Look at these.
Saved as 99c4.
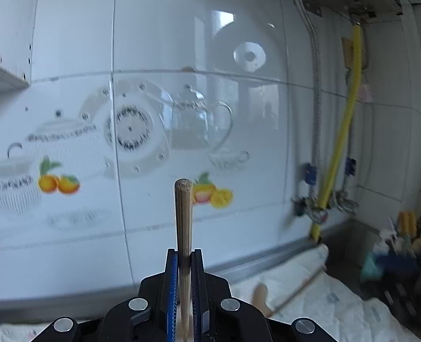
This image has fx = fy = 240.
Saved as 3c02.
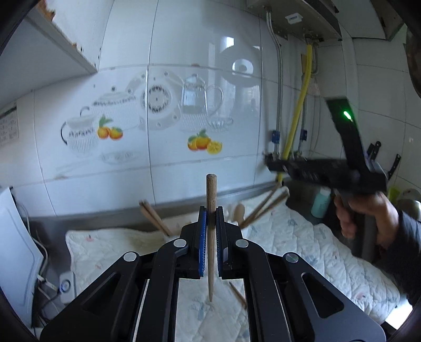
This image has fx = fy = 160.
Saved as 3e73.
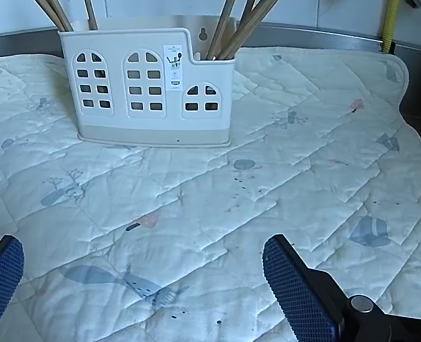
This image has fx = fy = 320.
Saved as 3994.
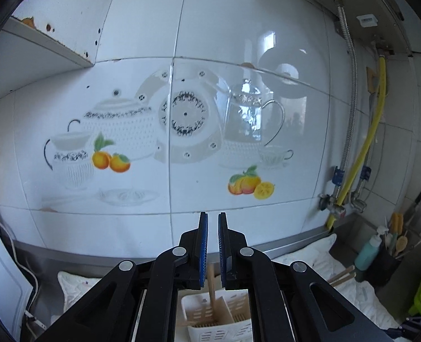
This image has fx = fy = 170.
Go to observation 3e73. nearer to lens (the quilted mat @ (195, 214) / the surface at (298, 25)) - the quilted mat @ (195, 214)
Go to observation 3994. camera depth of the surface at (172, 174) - 27cm
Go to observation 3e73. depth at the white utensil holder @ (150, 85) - 34cm
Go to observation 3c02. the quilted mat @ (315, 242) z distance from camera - 40cm
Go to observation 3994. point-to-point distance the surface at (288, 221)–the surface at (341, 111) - 31cm
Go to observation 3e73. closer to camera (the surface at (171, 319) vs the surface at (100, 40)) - the surface at (171, 319)
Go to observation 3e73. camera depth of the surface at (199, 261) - 26cm
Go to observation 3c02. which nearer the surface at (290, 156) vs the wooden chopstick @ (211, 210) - the wooden chopstick @ (211, 210)
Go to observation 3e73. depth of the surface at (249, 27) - 29cm
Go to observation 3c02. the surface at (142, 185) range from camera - 39cm
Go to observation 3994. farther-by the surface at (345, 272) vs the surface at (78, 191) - 11cm
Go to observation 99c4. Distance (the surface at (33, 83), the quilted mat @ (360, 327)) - 75cm
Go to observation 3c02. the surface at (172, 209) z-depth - 43cm
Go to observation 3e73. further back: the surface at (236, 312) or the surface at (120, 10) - the surface at (120, 10)
